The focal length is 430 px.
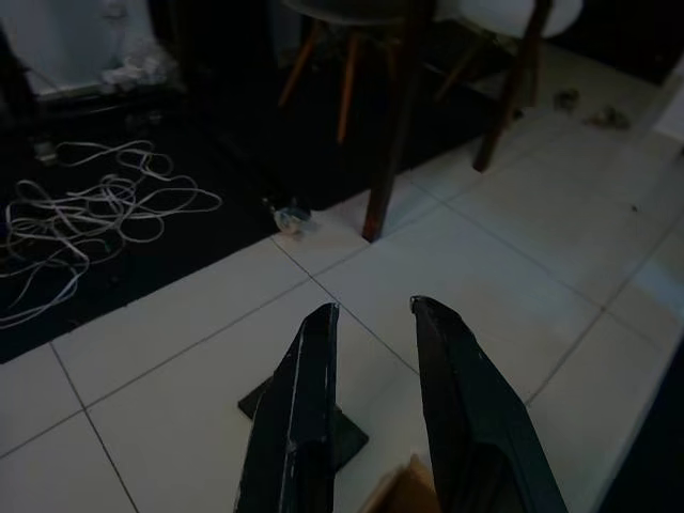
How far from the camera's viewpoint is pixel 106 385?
0.854m

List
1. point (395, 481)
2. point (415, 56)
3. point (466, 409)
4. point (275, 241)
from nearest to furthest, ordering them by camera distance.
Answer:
point (466, 409)
point (395, 481)
point (415, 56)
point (275, 241)

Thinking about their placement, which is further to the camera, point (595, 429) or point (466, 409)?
point (595, 429)

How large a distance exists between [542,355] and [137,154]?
4.130 ft

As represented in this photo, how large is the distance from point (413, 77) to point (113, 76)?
3.175ft

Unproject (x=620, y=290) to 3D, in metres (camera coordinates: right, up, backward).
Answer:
(0.759, -0.105, -1.186)

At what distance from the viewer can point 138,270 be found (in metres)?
1.051

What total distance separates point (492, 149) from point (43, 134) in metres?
1.375

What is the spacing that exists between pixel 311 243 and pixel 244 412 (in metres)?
0.488

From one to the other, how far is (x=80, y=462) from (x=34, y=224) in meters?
0.632

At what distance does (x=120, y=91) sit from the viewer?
136.1cm

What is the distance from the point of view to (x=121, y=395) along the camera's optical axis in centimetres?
84.2

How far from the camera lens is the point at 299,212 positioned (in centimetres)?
115.3

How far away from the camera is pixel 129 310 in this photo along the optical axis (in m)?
0.971

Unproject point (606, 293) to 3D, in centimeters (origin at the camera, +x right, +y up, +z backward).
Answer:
(71.3, -11.3, -117.3)

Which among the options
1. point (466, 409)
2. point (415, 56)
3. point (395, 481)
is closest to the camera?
point (466, 409)

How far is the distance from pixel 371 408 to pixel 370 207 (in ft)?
1.663

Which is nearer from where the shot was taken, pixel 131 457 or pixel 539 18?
pixel 131 457

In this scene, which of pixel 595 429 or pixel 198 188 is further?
pixel 198 188

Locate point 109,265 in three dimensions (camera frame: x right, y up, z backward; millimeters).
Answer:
(-553, -34, -1049)

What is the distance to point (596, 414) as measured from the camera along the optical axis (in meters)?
0.910

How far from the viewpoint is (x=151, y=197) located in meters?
1.227

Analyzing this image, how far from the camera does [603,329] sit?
107.7 cm
